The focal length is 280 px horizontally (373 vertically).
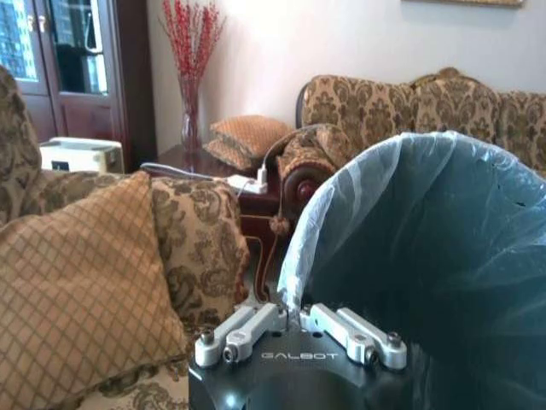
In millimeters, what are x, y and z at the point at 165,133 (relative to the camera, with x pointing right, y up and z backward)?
(-871, 424, -2157)

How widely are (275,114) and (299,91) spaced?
0.743 ft

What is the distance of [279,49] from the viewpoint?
6.553ft

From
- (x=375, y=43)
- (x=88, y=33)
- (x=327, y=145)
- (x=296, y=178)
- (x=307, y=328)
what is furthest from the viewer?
(x=375, y=43)

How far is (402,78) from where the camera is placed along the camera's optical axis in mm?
2015

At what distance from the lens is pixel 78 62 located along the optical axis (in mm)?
1743

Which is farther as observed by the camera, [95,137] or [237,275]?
[95,137]

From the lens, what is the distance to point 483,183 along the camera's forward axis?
0.734 feet

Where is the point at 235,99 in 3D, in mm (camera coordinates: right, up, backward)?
(-307, 601, -2082)

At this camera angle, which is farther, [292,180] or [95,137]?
[95,137]

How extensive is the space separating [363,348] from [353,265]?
0.391ft

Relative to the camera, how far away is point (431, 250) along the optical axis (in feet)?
0.833

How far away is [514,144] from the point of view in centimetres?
177.7

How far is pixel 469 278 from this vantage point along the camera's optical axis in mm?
243

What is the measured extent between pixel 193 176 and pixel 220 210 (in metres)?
0.746

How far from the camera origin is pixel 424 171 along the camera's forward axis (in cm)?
23.1

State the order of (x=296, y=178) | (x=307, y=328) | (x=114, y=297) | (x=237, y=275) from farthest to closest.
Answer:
(x=296, y=178) > (x=237, y=275) > (x=114, y=297) > (x=307, y=328)

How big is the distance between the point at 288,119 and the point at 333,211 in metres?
1.951

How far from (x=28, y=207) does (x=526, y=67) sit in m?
2.857

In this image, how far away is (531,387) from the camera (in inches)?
8.22

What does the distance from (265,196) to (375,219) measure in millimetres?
1173

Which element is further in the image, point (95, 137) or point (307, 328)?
point (95, 137)

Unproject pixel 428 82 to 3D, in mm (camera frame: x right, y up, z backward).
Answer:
(1010, 617, -1837)
